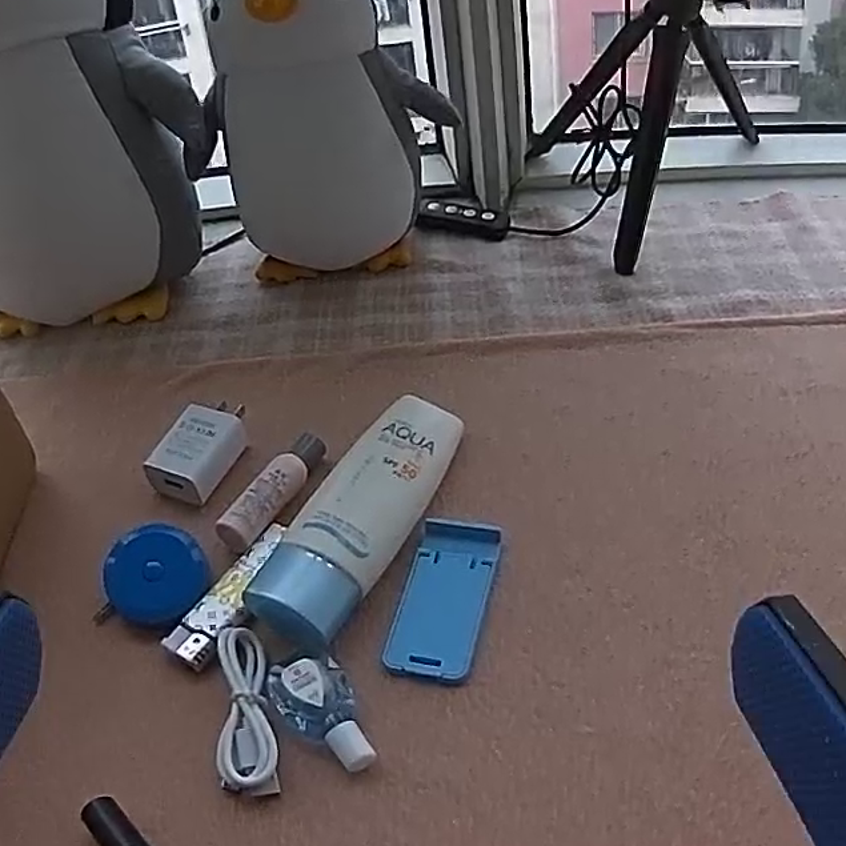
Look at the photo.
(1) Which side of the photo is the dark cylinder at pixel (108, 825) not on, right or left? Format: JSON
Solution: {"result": "right"}
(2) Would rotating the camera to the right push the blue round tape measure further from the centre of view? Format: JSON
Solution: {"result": "yes"}
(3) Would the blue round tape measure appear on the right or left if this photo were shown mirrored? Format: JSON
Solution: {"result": "right"}
